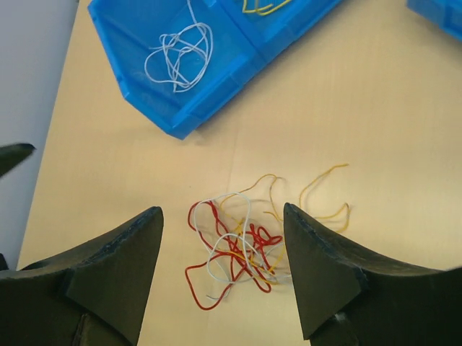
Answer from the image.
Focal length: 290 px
Which side edge of the image, left or right, would the large blue plastic bin at column 443, row 12 reach if pushed sideways along the longest route out?
[A] left [B] right
Answer: A
Is the large blue plastic bin at column 443, row 12 farther from the left or right edge of the photo?
[A] left [B] right
Answer: A
